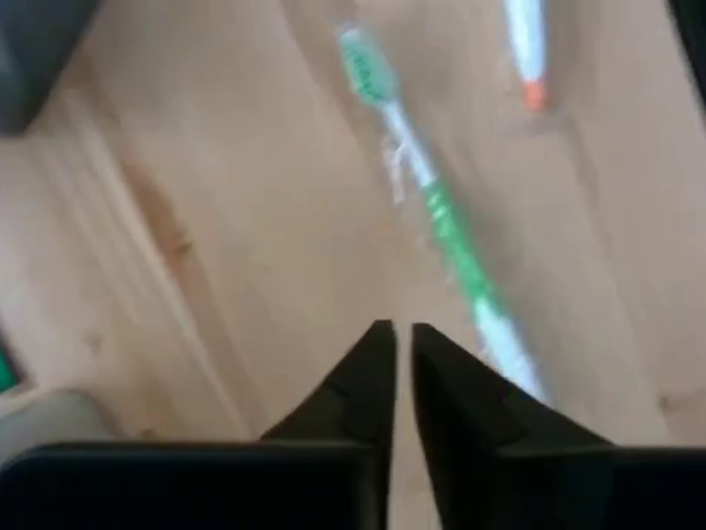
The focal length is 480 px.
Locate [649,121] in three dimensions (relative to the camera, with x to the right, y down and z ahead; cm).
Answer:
(11.8, -5.7, 18.6)

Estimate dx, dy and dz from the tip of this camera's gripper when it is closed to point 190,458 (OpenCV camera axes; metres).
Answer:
(-0.023, -0.006, -0.075)

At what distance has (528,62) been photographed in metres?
0.181

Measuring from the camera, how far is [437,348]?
0.090 meters

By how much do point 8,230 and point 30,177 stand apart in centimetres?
2.8

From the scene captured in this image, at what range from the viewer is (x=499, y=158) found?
194mm

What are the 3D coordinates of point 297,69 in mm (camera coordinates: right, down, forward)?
(-23, -80, 196)

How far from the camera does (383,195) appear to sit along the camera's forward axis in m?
0.201

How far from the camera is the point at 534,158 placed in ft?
0.633

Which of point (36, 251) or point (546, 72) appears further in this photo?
point (36, 251)

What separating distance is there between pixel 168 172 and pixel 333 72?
8.3cm

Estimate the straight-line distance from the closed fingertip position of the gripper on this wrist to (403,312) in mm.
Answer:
101

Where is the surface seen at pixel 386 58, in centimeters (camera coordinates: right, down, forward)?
(1.3, -8.3, 19.2)

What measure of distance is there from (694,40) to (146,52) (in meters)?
0.219

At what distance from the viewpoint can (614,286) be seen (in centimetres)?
19.9

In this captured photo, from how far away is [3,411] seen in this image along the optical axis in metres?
0.235

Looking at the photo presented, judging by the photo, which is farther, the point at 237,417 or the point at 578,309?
the point at 237,417

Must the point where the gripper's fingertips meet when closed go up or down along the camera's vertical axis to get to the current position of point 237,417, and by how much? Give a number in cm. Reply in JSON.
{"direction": "down", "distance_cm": 5.2}

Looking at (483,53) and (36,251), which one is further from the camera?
(36,251)

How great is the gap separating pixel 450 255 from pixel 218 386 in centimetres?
12.3

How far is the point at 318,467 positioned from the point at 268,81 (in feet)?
0.623

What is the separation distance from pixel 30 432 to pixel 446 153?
0.676 feet

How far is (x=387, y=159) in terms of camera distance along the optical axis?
19.8 cm

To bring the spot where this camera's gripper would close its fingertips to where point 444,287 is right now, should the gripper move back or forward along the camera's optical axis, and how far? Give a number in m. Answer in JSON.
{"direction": "forward", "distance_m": 0.096}

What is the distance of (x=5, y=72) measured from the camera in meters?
0.188
